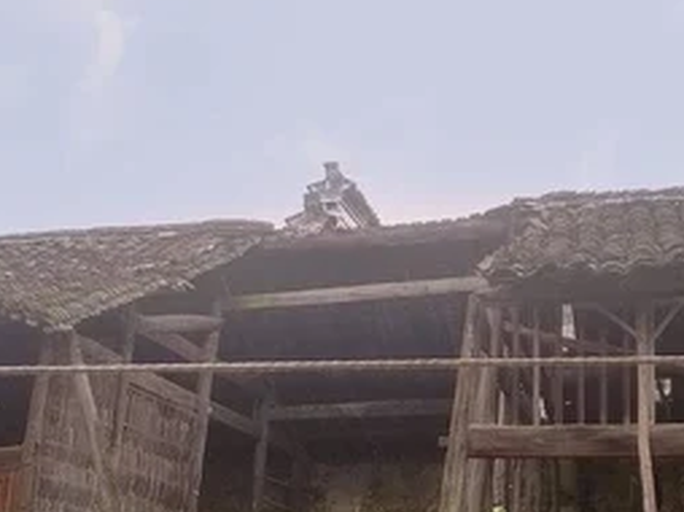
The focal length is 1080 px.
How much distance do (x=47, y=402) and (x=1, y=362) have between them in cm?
116

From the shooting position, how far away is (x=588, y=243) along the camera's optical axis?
9946 millimetres

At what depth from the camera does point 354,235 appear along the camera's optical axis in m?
11.5

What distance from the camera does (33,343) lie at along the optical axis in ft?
35.0

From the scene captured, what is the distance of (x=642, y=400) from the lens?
27.3ft

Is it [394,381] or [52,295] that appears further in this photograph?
[394,381]

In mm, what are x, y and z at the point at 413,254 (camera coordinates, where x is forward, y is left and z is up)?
(11676, -774, 5)

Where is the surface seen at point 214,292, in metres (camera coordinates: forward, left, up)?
(11.93, 1.38, -0.41)

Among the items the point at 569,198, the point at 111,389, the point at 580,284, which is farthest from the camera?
the point at 569,198

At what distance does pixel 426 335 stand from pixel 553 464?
2.05 meters

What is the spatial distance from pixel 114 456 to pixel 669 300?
539cm

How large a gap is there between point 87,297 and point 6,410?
2819 mm

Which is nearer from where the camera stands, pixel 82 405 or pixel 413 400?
pixel 82 405

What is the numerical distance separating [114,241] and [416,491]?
16.1 ft

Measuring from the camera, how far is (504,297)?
9275 millimetres

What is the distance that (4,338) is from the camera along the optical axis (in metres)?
11.0

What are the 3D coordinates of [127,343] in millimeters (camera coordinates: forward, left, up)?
(10821, 2090, -875)

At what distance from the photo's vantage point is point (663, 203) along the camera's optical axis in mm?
11934

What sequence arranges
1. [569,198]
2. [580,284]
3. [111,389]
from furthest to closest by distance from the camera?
[569,198], [111,389], [580,284]

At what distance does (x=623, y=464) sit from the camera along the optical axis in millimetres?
12081

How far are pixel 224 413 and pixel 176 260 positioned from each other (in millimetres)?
1937

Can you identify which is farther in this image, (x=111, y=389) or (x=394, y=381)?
(x=394, y=381)

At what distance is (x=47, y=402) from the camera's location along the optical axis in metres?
9.98
